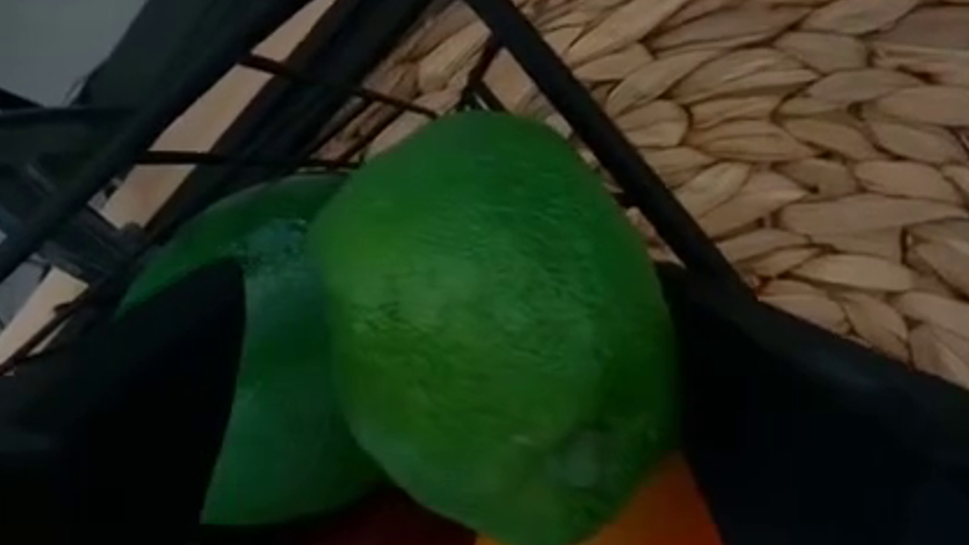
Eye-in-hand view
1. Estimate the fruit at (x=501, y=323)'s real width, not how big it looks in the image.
4.2 centimeters
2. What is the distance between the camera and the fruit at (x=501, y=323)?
8.3 centimeters
